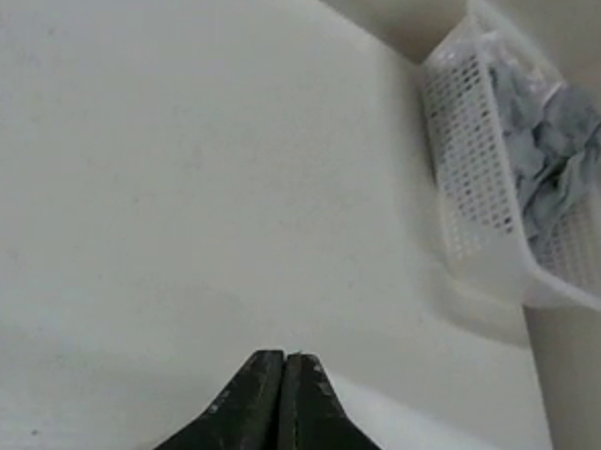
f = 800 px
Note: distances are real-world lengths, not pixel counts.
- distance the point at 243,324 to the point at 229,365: 1.5in
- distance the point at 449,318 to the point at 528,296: 4.9in
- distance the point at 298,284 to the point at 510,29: 18.9in
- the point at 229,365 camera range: 22.3in
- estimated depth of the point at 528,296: 34.9in
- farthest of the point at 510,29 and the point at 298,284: the point at 510,29
